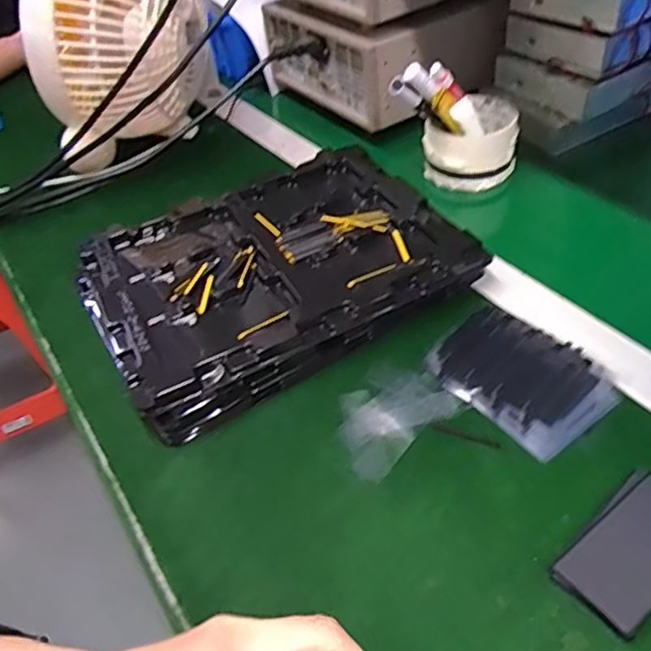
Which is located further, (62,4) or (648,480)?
(62,4)

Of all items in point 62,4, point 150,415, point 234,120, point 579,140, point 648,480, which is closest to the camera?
point 648,480

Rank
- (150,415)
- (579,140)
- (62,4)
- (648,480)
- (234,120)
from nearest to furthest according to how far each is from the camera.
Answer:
(648,480) < (150,415) < (62,4) < (579,140) < (234,120)

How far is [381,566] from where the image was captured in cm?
32.6

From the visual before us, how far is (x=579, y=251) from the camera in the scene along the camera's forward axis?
2.349 ft

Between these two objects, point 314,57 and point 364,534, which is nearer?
point 364,534

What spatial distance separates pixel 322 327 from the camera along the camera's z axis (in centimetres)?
42.8

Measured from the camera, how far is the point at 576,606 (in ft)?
0.999

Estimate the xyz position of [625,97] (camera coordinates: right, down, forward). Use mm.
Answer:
(290, -221, 598)

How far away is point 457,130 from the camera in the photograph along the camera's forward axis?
0.542m

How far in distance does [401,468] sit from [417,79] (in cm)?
32.8

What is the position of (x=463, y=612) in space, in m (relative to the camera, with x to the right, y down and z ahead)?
(0.069, 0.144, 0.309)

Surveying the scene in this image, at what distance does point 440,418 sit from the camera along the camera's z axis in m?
0.396

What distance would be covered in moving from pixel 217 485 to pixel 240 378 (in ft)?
0.236

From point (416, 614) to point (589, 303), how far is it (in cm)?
55.7

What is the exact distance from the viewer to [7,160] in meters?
0.858

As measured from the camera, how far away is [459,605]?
1.024ft

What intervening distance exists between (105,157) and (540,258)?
0.489 m

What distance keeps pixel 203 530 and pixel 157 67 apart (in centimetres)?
44.1

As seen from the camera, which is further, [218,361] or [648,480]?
[218,361]

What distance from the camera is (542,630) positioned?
0.300 metres

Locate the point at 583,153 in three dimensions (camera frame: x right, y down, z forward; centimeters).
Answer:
(26.3, -17.6, 63.0)

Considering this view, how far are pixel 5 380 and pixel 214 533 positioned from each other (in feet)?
4.129
